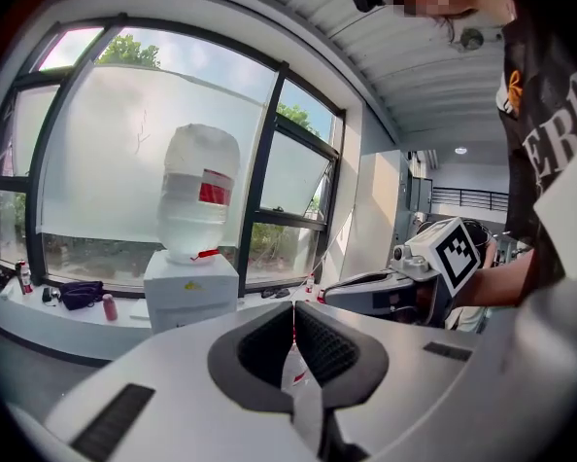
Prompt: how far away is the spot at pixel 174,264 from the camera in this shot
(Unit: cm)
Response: About 43 centimeters

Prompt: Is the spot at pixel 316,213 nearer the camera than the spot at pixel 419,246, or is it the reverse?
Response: The spot at pixel 419,246

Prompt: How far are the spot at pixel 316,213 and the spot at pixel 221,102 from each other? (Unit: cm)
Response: About 138 centimeters

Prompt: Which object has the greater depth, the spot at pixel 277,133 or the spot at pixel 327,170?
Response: The spot at pixel 327,170

